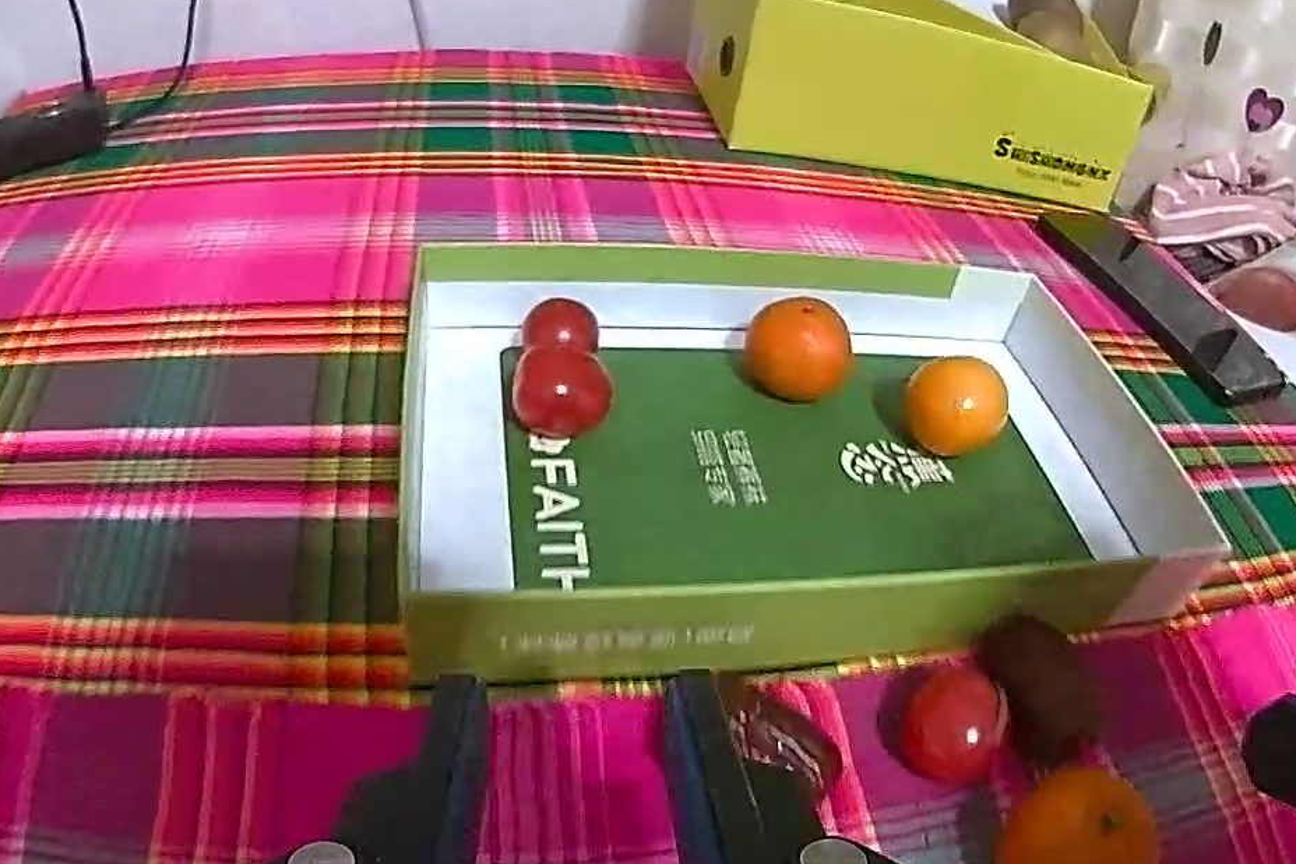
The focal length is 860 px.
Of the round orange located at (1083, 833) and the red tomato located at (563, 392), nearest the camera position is the round orange.
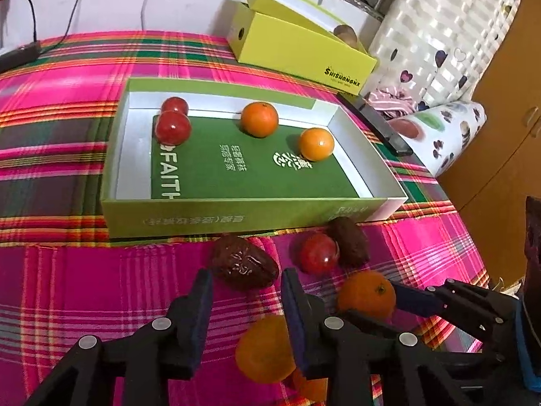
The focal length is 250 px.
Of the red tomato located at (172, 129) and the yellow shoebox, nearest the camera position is the red tomato.
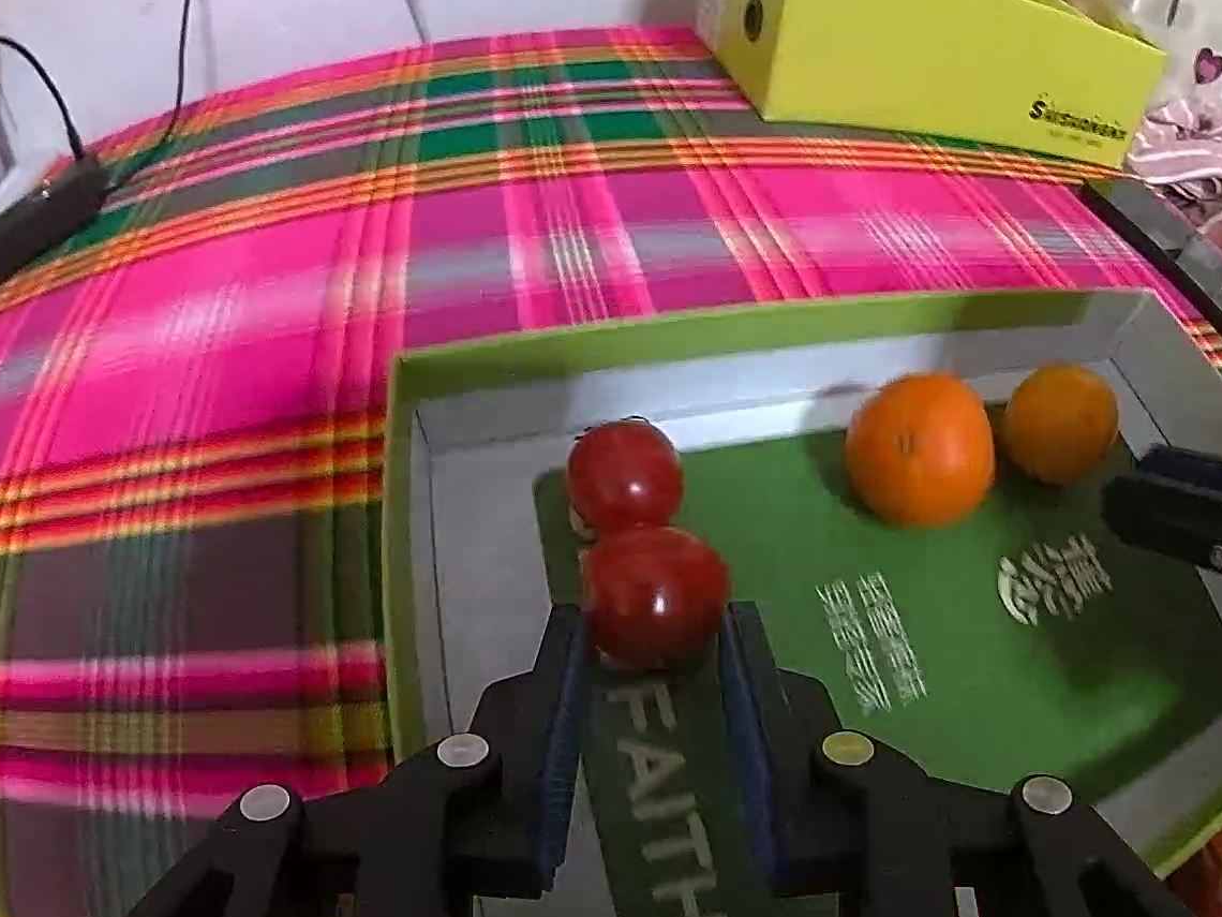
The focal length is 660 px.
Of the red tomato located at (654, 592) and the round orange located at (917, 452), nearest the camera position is the red tomato.
